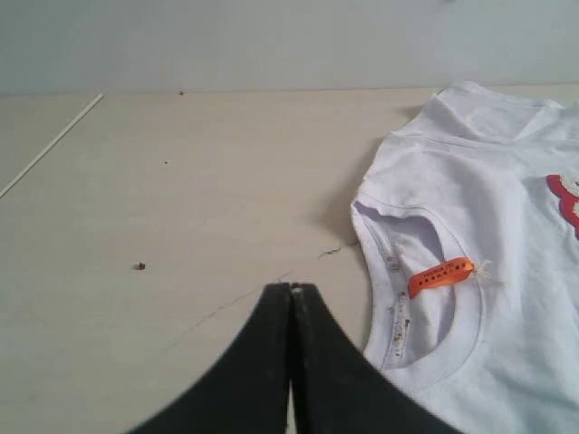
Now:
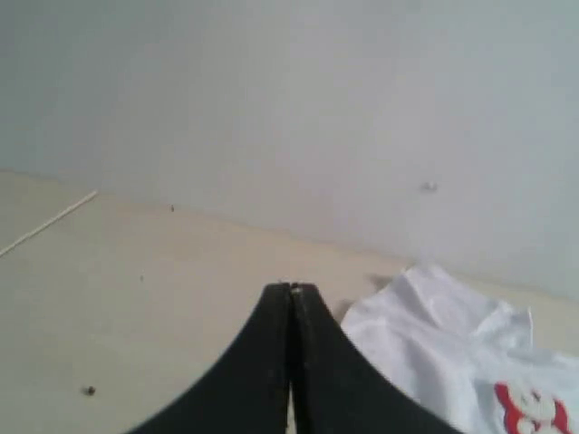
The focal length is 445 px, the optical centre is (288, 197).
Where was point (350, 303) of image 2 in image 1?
[380, 139]
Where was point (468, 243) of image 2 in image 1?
[501, 45]
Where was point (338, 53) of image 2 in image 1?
out of view
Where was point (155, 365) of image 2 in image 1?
[197, 233]
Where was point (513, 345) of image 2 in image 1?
[563, 138]
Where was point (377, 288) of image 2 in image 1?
[408, 118]
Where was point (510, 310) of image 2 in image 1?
[557, 106]
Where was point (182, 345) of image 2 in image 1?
[219, 211]
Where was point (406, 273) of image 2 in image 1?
[438, 96]
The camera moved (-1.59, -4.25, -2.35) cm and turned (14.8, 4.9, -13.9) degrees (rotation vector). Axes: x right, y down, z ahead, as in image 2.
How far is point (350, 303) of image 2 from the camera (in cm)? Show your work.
In image 1: (380, 139)
Lens distortion: small
Without the rotation = (380, 139) rotated by (-14.8, -4.9, 13.9) degrees = (339, 273)
Parallax in y = 273 - 303 = -30 px
Pixels from centre = 273 - 197 = 76 px
Depth = (focal length · move down - pixels from centre · move ahead) / parallax = (445 · (-4.25) - 76 · (-2.35)) / (-30) = (-1891.25 - (-178.6)) / (-30) = -1712.65 / (-30) = 57.1 cm
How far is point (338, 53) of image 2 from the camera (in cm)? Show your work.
In image 1: out of view, so can't triangulate
Depth by eye ≈ 59.8 cm
